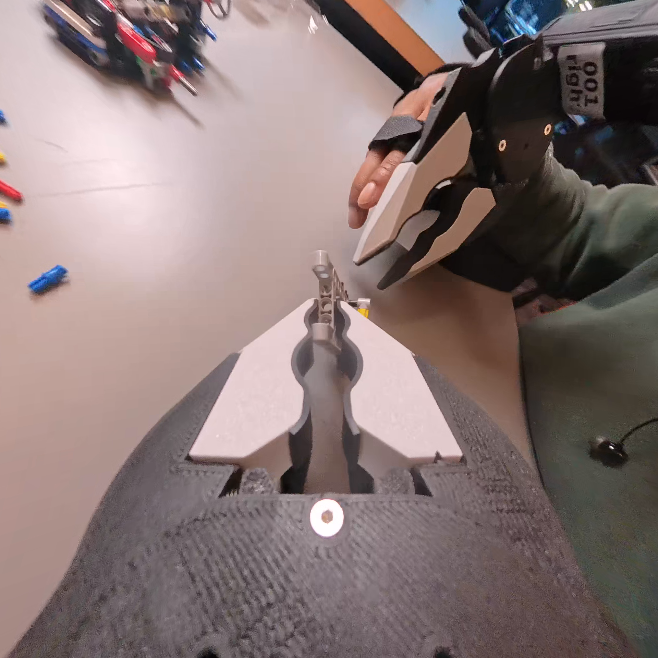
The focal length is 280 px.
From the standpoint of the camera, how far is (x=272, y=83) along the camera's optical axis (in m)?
0.30

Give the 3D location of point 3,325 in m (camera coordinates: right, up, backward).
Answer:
(-0.140, 0.002, -0.119)

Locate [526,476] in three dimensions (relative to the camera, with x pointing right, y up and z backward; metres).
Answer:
(0.043, -0.032, -0.061)

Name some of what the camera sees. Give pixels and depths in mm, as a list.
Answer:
- part-built model (142, 39): 189 mm

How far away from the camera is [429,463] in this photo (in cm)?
6.4

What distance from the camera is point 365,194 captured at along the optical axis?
180 mm

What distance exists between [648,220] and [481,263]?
16.2cm

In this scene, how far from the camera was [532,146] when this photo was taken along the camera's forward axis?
0.606 ft

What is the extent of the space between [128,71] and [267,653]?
324 millimetres

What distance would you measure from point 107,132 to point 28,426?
18.1 centimetres

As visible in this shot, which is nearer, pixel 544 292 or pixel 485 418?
pixel 485 418

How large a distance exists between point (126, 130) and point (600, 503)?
1.401 ft

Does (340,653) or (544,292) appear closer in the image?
(340,653)

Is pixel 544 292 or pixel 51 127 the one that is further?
pixel 544 292

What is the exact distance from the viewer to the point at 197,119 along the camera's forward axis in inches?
8.81

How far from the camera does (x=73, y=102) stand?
0.576 ft

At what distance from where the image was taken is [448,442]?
68 millimetres

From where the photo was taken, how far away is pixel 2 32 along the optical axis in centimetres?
17.1
